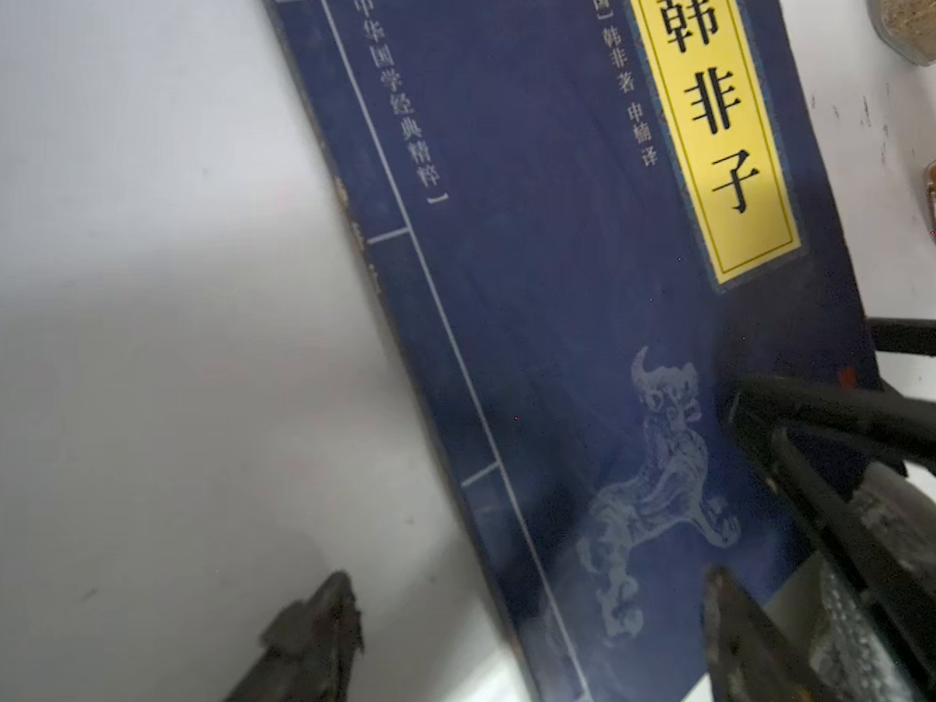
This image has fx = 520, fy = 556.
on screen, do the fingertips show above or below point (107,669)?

Above.

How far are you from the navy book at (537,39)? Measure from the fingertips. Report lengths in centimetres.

About 11.6 cm.

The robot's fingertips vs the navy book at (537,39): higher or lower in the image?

Lower.

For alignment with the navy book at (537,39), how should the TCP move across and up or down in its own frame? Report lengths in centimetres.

Right 0.4 cm, then up 8.4 cm.

